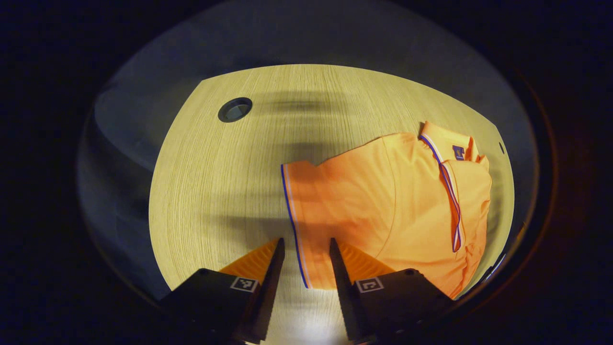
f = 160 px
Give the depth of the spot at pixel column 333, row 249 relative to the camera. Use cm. 12.7
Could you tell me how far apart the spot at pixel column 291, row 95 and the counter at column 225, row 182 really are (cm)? 16.4
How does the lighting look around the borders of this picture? Very dark, almost black
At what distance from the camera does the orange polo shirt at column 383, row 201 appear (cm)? 15.1
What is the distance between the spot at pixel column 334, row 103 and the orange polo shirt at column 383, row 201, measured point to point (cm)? 15.7
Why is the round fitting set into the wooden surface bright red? The round fitting isn't red; it is black or dark grey.
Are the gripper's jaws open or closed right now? Open, with a gap between them
